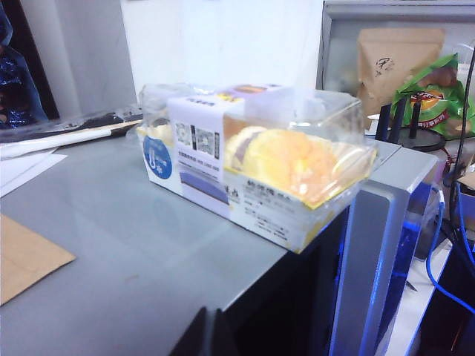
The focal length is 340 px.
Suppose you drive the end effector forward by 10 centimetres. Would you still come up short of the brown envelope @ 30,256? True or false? false
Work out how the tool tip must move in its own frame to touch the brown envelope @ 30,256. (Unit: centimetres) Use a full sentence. It's 9.4 centimetres to the left, 3.3 centimetres down and 5.9 centimetres forward.
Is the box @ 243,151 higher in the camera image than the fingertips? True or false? True.
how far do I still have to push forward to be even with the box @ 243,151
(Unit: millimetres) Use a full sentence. The gripper's remaining advance to be level with the box @ 243,151 is 88 millimetres.
